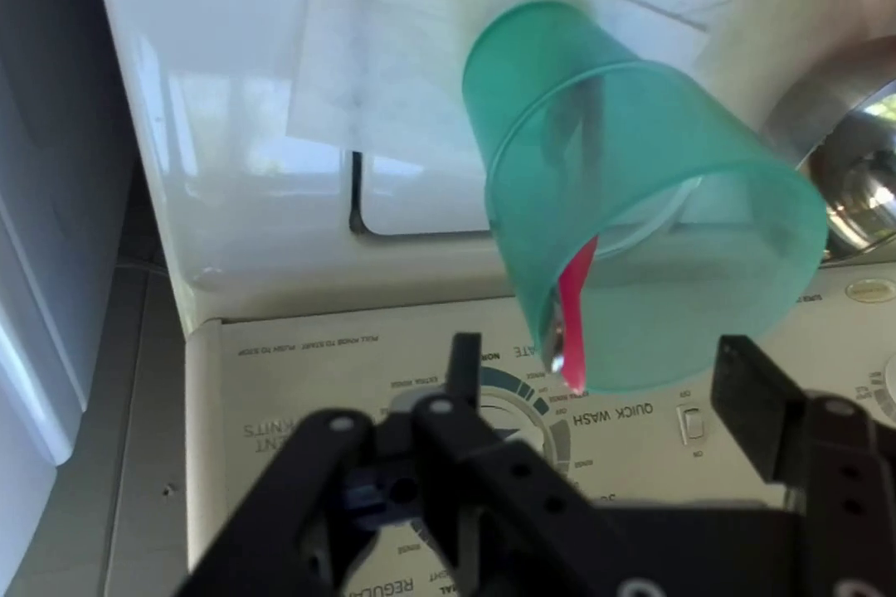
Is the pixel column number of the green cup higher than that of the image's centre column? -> yes
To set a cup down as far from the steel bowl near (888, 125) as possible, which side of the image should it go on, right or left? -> left
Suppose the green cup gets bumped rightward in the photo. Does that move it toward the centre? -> no
